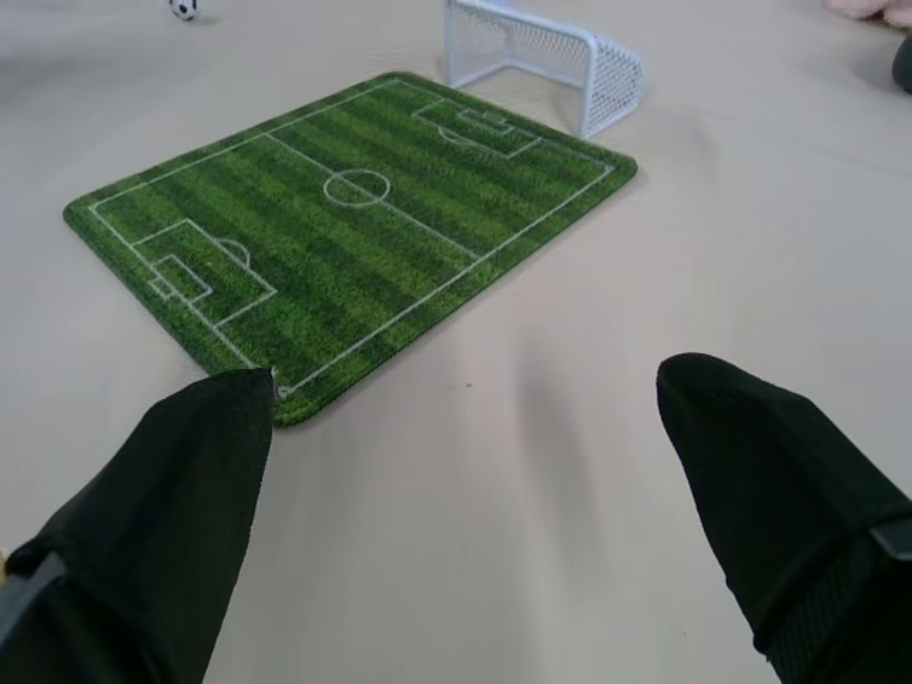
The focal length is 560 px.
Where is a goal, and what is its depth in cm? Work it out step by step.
Position in the image: (539, 60)
Edges: (444, 29), (637, 104)
Size in the image = sqrt((637 - 444)**2 + (104 - 29)**2) = 207 px
Physical size ~ 13.1 cm
Depth = focal length * physical size / size in the image = 560 * 13.1 / 207 = 35.4 cm
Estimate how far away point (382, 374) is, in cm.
20.7
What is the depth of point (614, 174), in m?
0.30
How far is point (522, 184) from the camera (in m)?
0.29
